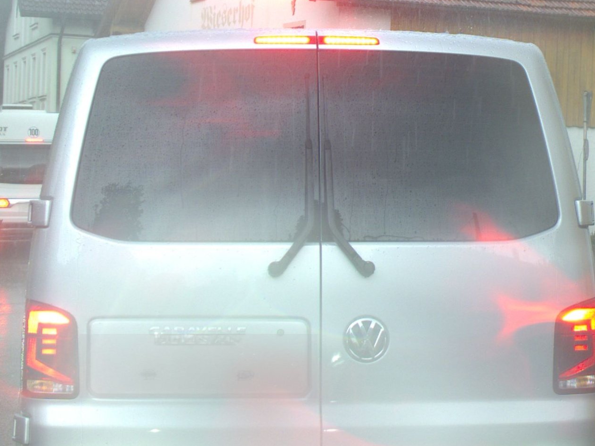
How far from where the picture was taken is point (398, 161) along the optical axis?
4692 mm

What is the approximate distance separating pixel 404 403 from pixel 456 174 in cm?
69

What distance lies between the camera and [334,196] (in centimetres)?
473

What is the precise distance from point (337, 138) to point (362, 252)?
34cm

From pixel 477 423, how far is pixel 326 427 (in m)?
0.44

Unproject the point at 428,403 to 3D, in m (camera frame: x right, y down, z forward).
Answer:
(0.38, 0.52, 4.71)

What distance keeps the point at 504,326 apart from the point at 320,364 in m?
0.56

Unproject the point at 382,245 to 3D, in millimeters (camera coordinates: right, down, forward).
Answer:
(250, 65, 4727)

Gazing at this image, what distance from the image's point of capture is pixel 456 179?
4785 millimetres

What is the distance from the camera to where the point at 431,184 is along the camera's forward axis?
15.6ft

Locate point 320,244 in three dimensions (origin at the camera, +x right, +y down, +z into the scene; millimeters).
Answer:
(65, 61, 4678)

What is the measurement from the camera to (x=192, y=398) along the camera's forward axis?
4680 millimetres

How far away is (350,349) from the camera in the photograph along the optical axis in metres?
4.68

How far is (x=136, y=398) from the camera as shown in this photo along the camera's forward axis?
4.72 meters

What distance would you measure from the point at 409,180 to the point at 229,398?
82 cm

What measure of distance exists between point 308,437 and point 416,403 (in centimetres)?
33

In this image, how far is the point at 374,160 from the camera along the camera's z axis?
4676 millimetres

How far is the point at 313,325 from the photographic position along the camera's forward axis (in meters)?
4.71
